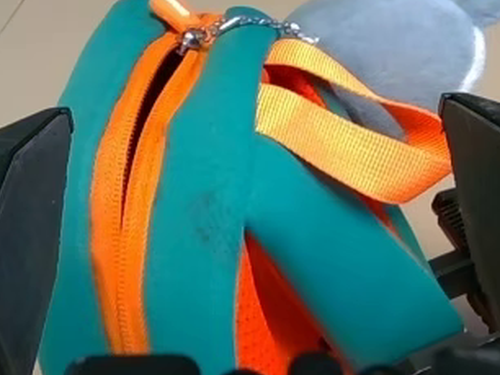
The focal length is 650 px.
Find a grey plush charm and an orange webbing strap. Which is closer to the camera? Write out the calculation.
Grey plush charm: pixel (402, 31), depth ~ 25.8 cm
Orange webbing strap: pixel (392, 170), depth ~ 20.8 cm
Depths: 20.8 < 25.8
Answer: orange webbing strap
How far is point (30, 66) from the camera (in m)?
0.65
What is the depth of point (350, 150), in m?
0.21
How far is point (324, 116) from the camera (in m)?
0.21
